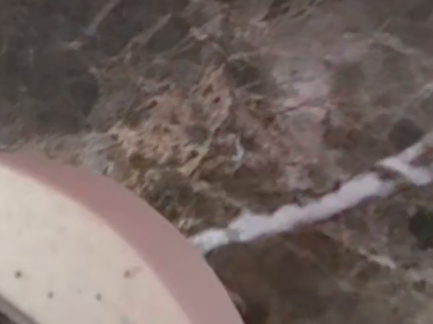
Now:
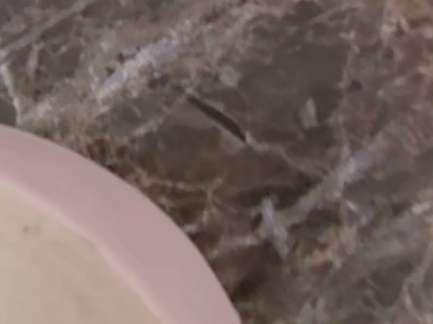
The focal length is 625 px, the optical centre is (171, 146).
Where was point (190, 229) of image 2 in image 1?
out of view
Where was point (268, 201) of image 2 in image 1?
out of view
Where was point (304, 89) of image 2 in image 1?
out of view
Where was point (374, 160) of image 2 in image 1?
out of view
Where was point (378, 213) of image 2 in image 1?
out of view
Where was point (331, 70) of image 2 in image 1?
out of view
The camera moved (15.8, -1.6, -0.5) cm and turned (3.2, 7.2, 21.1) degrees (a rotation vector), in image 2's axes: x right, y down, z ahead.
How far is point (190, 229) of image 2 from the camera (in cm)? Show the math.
Match in image 1: out of view, so can't triangulate
Depth ≈ 14.9 cm
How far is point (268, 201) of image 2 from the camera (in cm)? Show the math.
Match in image 1: out of view, so can't triangulate
Depth ≈ 14.8 cm
